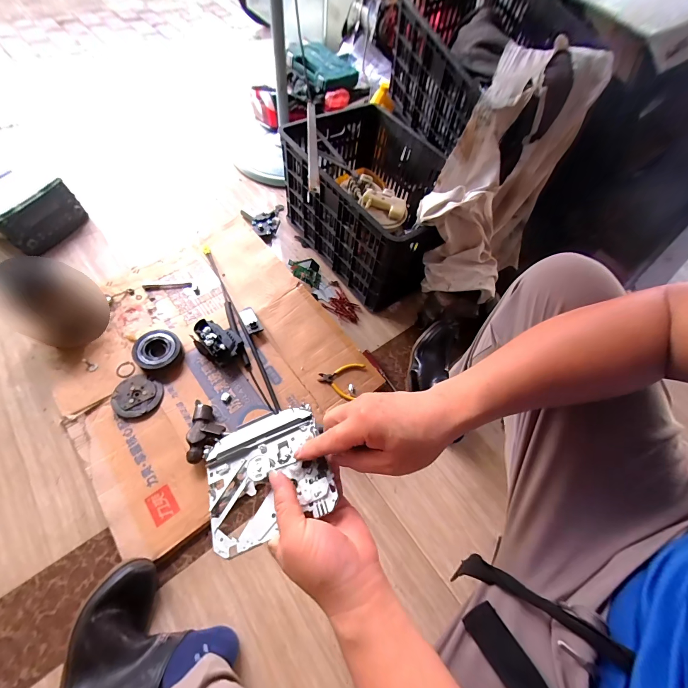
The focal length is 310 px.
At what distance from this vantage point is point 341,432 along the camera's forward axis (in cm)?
27.5

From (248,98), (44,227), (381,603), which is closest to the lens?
(381,603)

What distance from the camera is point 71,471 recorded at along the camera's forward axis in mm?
642

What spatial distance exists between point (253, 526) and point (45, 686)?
0.589 meters

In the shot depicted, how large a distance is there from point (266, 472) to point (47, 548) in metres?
0.624

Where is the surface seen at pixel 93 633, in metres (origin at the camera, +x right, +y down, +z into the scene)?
(-0.377, 0.434, 0.469)

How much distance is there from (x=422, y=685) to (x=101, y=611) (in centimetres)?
54.2

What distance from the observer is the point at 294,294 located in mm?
863

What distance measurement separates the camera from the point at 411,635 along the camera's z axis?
0.242 m

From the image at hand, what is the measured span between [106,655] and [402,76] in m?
1.489

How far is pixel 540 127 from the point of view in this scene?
2.631ft

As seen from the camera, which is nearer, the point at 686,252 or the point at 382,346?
the point at 382,346

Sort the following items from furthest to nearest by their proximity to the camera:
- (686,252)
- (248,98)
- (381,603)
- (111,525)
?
(248,98)
(686,252)
(111,525)
(381,603)

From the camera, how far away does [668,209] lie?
1255 millimetres

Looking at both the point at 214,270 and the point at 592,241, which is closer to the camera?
the point at 214,270

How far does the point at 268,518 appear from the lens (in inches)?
11.40

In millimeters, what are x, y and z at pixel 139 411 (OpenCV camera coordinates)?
(-453, 150, 692)

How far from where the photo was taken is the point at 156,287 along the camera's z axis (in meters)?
0.863

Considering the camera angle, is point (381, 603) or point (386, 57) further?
point (386, 57)

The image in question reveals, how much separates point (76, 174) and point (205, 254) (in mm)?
597

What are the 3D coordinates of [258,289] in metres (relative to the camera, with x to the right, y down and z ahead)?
(-0.241, -0.154, 0.883)

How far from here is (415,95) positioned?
980 millimetres

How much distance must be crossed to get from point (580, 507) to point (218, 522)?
1.223 feet
